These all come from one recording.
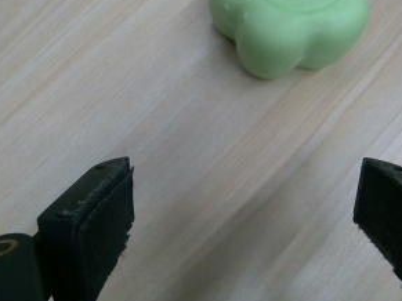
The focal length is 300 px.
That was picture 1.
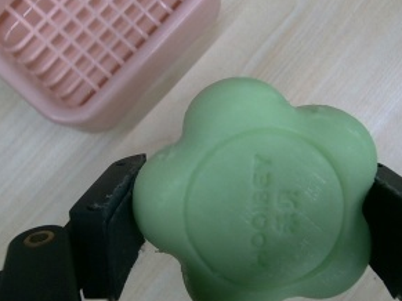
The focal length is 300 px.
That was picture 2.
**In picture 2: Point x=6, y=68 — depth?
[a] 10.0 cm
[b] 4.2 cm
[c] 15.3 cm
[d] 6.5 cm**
c

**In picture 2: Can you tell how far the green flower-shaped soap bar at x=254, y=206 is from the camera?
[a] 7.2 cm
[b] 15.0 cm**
a

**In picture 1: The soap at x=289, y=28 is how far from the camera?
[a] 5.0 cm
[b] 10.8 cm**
b

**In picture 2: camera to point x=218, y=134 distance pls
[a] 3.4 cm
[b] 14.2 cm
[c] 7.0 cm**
c

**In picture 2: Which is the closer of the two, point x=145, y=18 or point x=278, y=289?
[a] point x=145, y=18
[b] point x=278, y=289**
b

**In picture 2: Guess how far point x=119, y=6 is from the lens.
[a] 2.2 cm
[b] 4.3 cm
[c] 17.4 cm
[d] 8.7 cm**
c

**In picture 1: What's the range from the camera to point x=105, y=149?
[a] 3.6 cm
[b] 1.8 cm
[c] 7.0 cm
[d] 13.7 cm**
d

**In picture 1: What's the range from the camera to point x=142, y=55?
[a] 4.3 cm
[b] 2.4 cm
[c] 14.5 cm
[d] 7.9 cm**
c

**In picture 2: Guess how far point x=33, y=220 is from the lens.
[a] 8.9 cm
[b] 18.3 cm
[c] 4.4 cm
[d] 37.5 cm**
b

